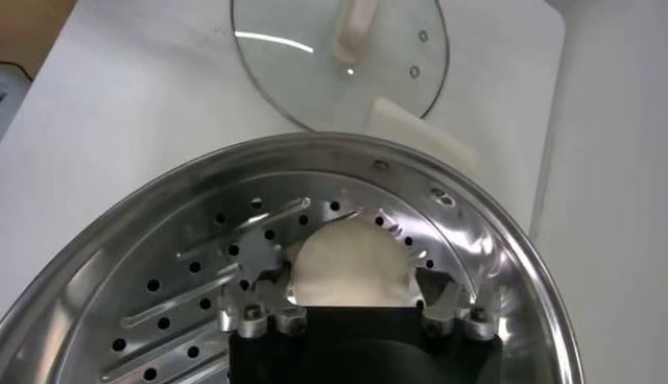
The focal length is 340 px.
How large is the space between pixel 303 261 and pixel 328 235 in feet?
0.083

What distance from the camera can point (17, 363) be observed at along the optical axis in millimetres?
136

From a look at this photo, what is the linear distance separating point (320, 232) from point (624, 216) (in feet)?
1.169

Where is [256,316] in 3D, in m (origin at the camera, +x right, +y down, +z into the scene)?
(-0.035, 0.052, 0.145)

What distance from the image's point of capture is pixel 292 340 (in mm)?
141

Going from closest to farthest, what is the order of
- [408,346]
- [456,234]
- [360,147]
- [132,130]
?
[408,346] → [360,147] → [456,234] → [132,130]

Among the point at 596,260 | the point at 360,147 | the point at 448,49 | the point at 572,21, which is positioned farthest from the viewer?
the point at 572,21

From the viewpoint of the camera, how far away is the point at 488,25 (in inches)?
19.62

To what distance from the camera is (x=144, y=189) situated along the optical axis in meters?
0.145

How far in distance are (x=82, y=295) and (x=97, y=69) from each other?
272mm

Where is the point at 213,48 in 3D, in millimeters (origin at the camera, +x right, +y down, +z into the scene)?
(-137, -160, 375)

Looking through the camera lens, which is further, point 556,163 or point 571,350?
point 556,163

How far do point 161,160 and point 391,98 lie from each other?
0.275 meters

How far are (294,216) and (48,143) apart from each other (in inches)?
10.52

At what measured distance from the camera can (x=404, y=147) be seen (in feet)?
0.614

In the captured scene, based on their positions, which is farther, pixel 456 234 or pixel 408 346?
pixel 456 234

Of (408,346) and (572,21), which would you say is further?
(572,21)

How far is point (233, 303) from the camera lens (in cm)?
15.5

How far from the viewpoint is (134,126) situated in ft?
1.122

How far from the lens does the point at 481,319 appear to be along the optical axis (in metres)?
0.148

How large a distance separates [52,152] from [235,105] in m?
0.176

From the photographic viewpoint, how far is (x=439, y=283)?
0.639ft

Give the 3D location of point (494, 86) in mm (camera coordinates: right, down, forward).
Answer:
(224, -154, 487)
